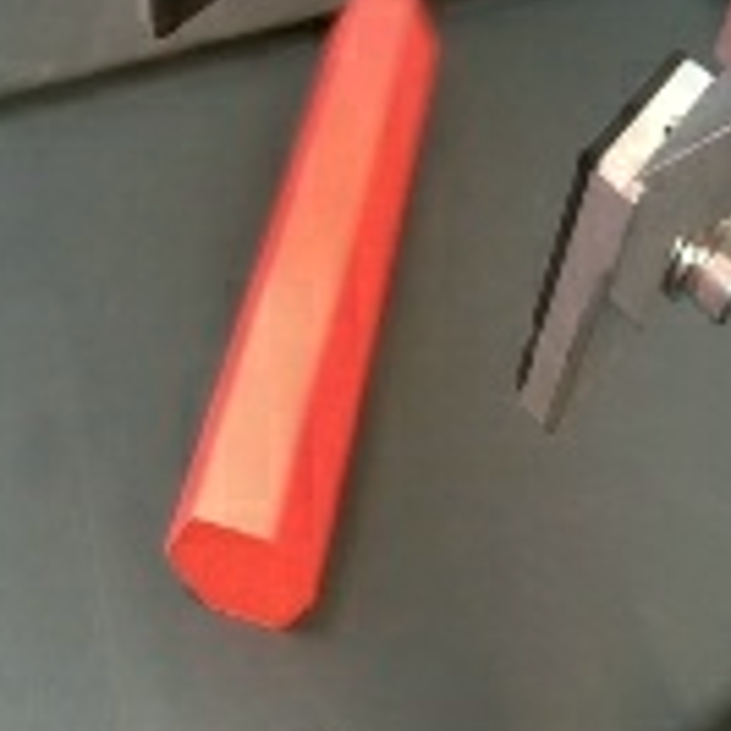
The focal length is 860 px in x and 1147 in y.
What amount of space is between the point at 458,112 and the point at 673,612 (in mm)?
139

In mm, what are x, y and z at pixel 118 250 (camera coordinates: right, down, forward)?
(-73, -25, 248)

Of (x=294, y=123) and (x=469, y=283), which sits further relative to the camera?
(x=294, y=123)

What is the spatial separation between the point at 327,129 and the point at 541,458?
86mm

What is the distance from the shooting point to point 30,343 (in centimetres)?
22.9

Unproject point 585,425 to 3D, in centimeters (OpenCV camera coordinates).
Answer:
(5.5, 1.1, 22.3)

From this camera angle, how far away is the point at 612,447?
220mm

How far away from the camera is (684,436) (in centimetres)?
22.3

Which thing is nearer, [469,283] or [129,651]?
[129,651]

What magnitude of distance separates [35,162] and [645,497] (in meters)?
0.19

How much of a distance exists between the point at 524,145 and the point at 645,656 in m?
0.13

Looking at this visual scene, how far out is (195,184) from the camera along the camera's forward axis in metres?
0.26

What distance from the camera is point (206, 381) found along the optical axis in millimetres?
225

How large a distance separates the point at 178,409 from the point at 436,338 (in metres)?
0.07

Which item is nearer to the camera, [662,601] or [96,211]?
[662,601]

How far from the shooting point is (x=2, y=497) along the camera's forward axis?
205 millimetres

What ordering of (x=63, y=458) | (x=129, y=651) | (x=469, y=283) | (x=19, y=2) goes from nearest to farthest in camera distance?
(x=129, y=651) → (x=63, y=458) → (x=469, y=283) → (x=19, y=2)

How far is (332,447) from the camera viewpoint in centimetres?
19.3

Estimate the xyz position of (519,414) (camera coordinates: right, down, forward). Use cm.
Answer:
(3.9, 0.9, 22.4)

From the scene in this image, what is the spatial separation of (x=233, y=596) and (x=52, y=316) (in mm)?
90

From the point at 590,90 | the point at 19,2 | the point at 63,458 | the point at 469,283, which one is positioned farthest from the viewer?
the point at 590,90

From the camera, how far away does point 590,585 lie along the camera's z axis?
7.92 inches

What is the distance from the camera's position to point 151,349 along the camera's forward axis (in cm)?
23.0
